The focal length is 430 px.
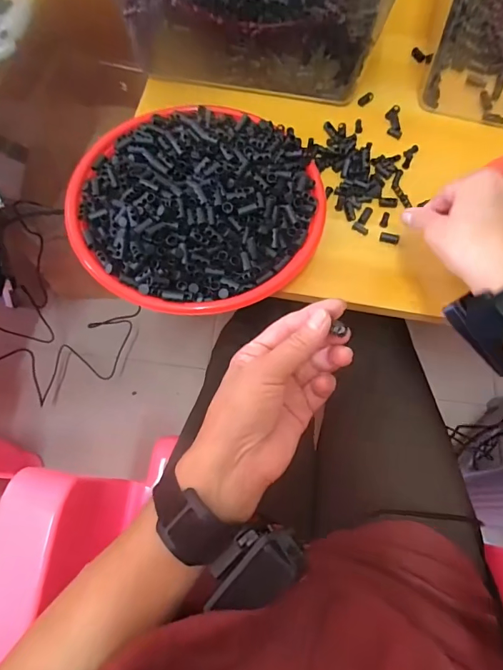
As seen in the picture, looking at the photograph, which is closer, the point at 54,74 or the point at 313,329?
the point at 313,329

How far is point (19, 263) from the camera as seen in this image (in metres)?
0.86

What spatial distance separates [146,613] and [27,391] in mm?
694

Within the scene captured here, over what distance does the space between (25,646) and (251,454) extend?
7.06 inches

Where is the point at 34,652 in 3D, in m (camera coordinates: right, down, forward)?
(-0.129, 0.189, 0.258)

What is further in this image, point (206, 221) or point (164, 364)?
point (164, 364)

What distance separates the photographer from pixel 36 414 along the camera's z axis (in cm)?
84.4

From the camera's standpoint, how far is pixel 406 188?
45.9 centimetres

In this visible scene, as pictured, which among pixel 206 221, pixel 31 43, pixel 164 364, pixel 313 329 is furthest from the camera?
pixel 164 364

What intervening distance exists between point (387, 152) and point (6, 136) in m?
0.61

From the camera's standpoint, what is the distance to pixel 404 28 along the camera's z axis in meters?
0.55

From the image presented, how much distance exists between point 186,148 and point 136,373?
22.56 inches

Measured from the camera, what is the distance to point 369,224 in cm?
44.1

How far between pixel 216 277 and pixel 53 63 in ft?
1.85

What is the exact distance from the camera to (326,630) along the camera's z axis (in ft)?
0.88

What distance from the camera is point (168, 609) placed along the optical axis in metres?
0.27

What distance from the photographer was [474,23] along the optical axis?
0.53m

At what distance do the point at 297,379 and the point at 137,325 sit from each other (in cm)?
65.2

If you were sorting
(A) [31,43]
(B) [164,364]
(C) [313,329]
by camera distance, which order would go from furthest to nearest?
(B) [164,364] > (A) [31,43] > (C) [313,329]

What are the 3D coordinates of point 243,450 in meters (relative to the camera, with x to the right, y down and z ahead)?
(-0.005, 0.069, 0.262)

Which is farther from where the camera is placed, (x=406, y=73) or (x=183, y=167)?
(x=406, y=73)

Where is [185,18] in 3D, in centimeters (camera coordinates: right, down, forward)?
(-6.6, -31.7, 43.4)

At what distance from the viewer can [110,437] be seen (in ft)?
2.89
